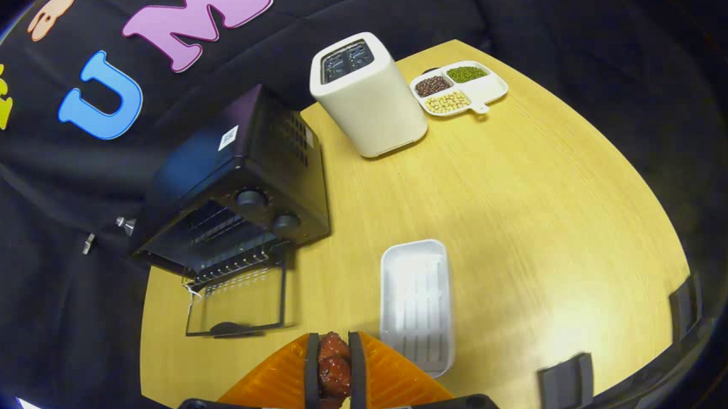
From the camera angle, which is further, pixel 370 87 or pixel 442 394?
pixel 370 87

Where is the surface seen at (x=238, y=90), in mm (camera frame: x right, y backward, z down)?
(-345, -672, -383)

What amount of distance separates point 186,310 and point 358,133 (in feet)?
1.833

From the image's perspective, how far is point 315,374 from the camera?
3.28 inches

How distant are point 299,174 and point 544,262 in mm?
333

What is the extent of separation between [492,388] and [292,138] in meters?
0.461

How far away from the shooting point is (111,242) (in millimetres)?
770

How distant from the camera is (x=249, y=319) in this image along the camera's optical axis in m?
0.386

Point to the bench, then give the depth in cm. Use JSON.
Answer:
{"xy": [527, 230], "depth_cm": 27.7}

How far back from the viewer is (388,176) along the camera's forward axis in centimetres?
41.9

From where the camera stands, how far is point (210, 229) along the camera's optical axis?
497mm

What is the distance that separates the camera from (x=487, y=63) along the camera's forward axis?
0.453m

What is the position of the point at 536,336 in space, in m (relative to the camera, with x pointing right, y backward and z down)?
(0.181, -0.209, 0.145)

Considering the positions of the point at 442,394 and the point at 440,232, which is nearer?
the point at 442,394

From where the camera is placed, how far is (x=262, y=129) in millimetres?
336

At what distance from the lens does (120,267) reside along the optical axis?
751mm

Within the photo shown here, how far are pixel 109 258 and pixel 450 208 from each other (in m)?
1.189

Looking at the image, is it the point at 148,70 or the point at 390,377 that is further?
the point at 148,70
